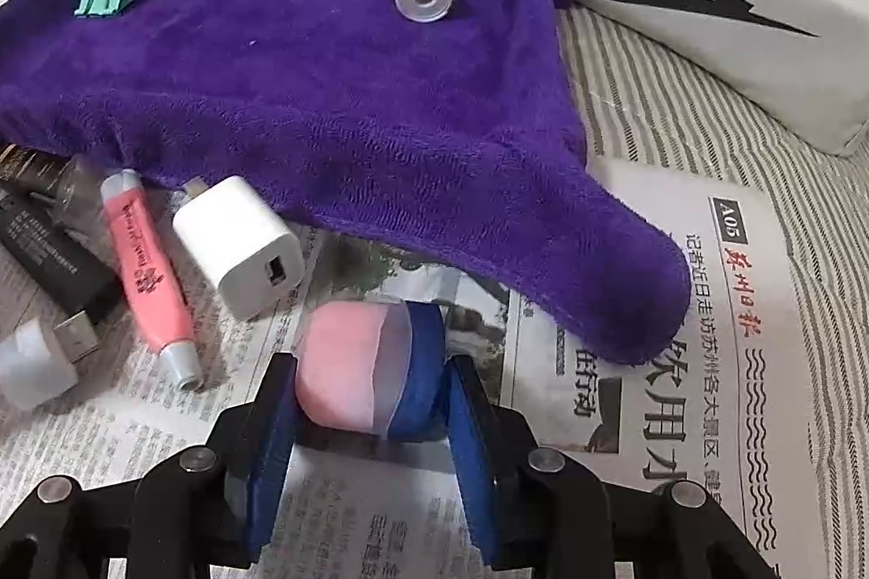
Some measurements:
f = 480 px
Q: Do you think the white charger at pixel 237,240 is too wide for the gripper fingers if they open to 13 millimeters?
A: yes
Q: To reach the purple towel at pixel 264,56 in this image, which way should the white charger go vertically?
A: up
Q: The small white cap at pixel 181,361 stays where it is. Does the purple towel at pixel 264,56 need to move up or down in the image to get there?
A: down
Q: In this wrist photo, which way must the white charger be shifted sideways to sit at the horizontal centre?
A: right
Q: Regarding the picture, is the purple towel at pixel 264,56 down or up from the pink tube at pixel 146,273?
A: up
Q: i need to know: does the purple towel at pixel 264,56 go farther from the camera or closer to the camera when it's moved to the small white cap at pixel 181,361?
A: closer
